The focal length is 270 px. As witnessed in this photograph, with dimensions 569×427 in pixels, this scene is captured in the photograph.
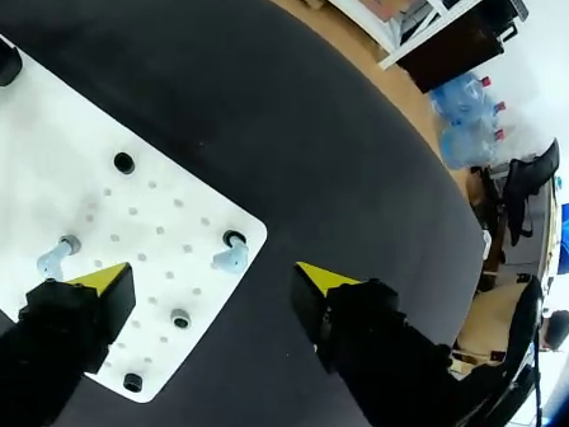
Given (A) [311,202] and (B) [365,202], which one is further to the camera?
(B) [365,202]

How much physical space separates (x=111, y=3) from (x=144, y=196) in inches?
6.57

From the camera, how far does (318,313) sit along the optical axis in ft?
0.321

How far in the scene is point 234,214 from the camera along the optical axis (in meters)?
0.164

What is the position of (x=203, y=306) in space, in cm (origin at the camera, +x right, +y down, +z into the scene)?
(-4.7, 6.0, 15.6)

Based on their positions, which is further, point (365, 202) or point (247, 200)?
point (365, 202)

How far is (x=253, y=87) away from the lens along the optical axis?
181mm

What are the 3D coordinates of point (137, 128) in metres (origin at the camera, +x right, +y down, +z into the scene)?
(-0.091, -0.052, 0.145)

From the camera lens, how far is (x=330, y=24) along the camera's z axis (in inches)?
47.96

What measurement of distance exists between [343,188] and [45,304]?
0.659 feet

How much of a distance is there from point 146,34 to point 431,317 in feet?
1.317

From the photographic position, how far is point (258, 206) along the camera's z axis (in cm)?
17.9

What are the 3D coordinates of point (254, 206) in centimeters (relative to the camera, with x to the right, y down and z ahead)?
(-2.0, -0.5, 17.8)

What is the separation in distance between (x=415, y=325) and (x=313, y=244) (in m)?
0.181

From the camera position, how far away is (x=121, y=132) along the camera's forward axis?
135 millimetres

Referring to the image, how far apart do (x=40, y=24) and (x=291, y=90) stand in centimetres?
22.1

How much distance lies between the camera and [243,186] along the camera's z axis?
0.573 feet

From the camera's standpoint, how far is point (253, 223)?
17.0cm

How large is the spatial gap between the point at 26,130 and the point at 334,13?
65.26 inches

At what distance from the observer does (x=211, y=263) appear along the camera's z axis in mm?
158

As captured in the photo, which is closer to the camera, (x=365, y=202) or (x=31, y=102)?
(x=31, y=102)
